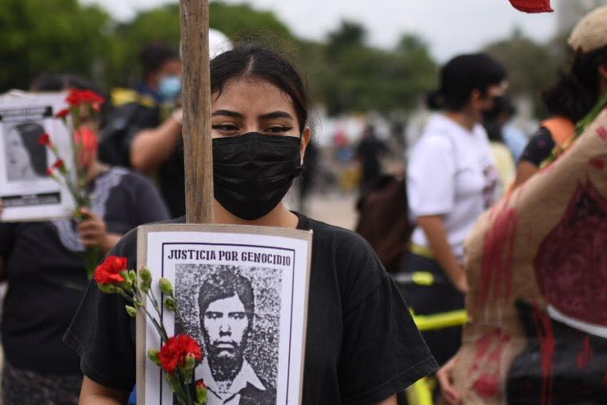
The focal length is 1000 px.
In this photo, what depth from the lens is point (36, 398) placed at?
11.6 feet

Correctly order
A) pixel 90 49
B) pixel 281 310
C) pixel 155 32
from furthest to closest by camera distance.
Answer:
pixel 155 32 → pixel 90 49 → pixel 281 310

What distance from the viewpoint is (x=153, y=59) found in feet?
20.2

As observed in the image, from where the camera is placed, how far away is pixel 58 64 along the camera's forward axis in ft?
149

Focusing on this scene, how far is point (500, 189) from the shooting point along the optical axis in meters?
5.32

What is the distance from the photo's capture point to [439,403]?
529 centimetres

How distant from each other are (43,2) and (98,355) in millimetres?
45613

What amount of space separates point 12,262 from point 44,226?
175mm

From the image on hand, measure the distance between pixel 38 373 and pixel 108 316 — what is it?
5.31 feet

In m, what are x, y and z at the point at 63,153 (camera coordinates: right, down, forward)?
(-0.85, -0.17, 3.53)

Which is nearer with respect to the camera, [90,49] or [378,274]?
[378,274]

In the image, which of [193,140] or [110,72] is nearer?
[193,140]

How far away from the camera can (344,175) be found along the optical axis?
36.6 m

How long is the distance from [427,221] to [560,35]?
27104 mm

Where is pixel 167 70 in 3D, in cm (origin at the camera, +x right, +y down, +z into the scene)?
(-83, -81, 611)

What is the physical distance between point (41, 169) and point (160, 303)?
1.84m

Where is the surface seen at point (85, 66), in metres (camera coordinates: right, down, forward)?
(-10.36, -6.43, 47.28)

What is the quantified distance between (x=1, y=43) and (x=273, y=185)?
142ft

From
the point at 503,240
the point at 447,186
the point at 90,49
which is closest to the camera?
the point at 503,240

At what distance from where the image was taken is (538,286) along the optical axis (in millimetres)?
3273

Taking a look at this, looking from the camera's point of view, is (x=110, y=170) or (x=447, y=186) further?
(x=447, y=186)

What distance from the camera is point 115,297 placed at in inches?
80.6

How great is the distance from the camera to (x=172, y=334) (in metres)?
1.80
